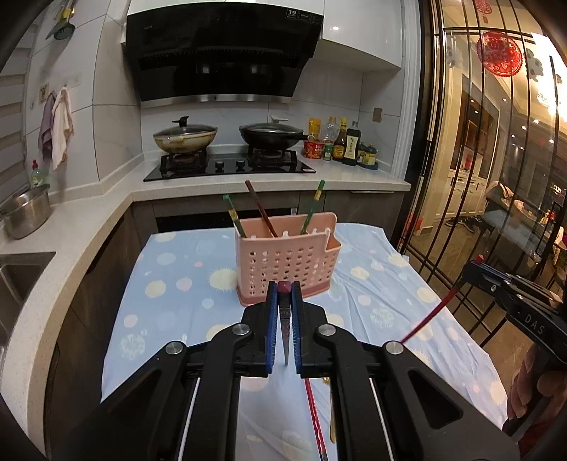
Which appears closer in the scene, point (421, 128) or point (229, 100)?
point (421, 128)

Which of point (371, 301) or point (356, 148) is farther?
point (356, 148)

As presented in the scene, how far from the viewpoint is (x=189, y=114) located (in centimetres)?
105.2

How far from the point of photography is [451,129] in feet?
5.169

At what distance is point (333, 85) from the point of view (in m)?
1.189

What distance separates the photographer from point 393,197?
1.041 m

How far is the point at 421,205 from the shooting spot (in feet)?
3.337

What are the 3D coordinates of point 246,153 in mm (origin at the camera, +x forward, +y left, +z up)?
(1220, 220, 457)

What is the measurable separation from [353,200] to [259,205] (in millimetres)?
731

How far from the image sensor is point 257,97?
3.533ft

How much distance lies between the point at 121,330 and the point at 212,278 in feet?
0.711

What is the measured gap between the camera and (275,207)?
876 mm

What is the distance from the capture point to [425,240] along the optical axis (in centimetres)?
213.5

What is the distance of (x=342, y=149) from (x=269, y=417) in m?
1.288

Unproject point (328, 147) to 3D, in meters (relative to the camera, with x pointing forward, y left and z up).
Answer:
(1.231, -0.268, 0.498)

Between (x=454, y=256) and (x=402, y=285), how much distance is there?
228.0 centimetres

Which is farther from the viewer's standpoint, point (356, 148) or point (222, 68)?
point (356, 148)

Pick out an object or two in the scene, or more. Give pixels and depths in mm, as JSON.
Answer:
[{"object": "range hood", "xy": [223, 53], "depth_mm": 732}]
